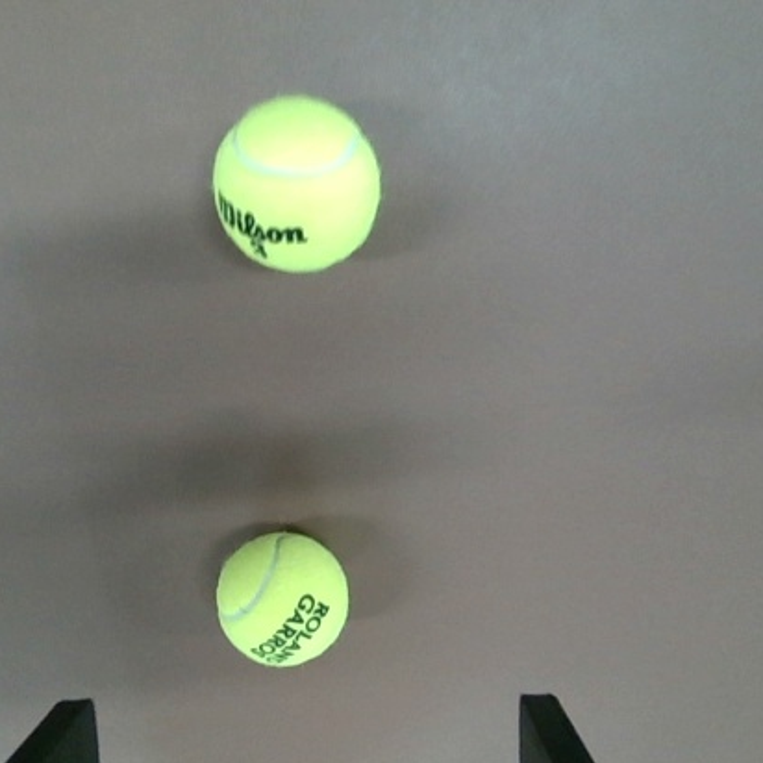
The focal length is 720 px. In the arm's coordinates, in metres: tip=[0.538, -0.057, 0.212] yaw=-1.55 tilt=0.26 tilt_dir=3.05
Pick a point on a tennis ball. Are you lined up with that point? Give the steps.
Tennis ball: pixel (297, 175)
Where the gripper would land: (341, 409)
Gap right in the picture ≈ -0.013 m
Gap up in the picture ≈ 0.112 m
Picture right, in the arm's axes = (cos(yaw), sin(yaw)) = (cos(-1.55), sin(-1.55)) = (0.021, -1.000)
Picture up, in the arm's axes = (-sin(yaw), cos(yaw)) = (1.000, 0.021)
Move = gap right · picture right + gap up · picture up = -0.013 · (0.021, -1.000) + 0.112 · (1.000, 0.021) = (0.112, 0.015) m
Goal = tip + move = (0.538, -0.057) + (0.112, 0.015) = (0.650, -0.042) m
Distance to move = √(0.112² + 0.015²) = 0.113 m
Lined up (within 0.02 m)? 0.113 ≥ 0.02, so no
